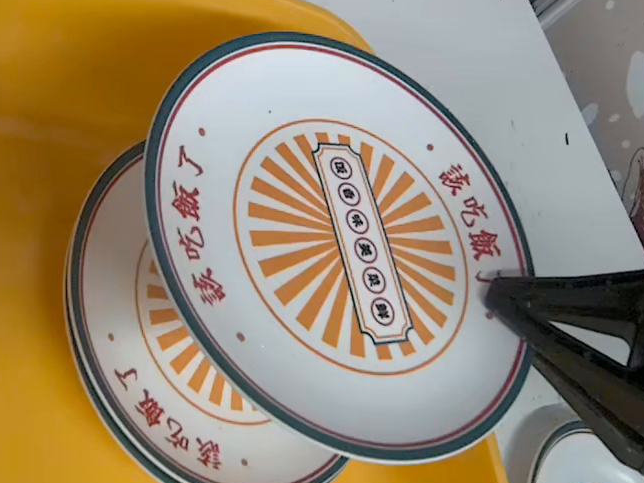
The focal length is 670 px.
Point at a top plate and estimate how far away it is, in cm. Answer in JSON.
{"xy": [330, 212], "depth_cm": 28.4}
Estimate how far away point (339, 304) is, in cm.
26.3
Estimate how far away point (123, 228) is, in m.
0.32
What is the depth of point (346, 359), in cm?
25.2
